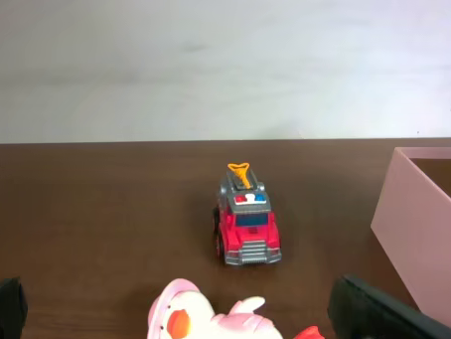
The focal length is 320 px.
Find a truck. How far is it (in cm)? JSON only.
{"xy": [245, 230], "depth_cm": 32.6}
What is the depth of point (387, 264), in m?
0.326
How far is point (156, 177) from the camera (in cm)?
51.2
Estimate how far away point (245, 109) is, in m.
0.594
